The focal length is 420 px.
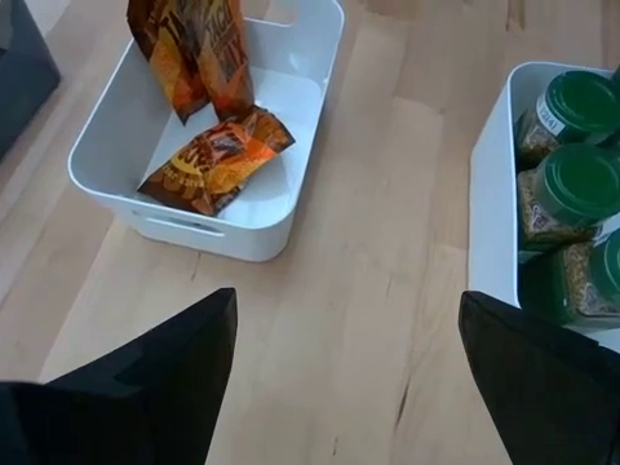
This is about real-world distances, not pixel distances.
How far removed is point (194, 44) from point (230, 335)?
249mm

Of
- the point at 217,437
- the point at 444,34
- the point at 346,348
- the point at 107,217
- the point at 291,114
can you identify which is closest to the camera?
the point at 217,437

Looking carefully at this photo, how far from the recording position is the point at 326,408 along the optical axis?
272 mm

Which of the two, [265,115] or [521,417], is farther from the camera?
[265,115]

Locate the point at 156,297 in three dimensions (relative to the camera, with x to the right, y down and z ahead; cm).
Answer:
(-10.9, 4.7, 29.5)

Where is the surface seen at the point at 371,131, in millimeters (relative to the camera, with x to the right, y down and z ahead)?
(52, -87, 361)

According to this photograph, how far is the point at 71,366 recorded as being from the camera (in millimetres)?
274

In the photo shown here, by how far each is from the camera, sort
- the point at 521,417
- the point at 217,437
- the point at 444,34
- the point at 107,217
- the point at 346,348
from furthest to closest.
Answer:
the point at 444,34 > the point at 107,217 > the point at 346,348 > the point at 217,437 > the point at 521,417

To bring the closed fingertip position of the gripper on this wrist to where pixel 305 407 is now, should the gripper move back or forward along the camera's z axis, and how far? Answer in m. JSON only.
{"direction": "forward", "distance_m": 0.163}

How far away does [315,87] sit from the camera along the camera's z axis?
37.3 centimetres

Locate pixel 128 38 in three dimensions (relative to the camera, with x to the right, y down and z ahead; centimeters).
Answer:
(-17.2, -18.4, 39.1)

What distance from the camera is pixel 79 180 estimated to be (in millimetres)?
241

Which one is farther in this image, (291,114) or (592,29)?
(592,29)

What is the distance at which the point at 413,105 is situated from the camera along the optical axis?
374mm

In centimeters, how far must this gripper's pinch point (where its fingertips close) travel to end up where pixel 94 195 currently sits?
18.9

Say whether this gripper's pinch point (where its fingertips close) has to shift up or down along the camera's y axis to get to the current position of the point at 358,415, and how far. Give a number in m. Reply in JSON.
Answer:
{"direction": "down", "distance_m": 0.099}

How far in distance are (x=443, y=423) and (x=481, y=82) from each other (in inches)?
11.69

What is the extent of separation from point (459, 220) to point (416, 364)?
0.119 m

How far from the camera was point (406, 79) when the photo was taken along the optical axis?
0.386m

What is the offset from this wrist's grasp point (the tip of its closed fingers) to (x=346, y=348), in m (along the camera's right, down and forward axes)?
(0.018, 0.059, 0.179)

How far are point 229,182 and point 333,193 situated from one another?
0.271ft

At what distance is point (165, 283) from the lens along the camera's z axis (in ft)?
0.984

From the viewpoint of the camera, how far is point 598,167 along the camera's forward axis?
22.5 cm

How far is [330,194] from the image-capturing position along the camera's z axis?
0.335m

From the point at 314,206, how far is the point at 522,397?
0.846 ft

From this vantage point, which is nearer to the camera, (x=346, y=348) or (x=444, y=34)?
(x=346, y=348)
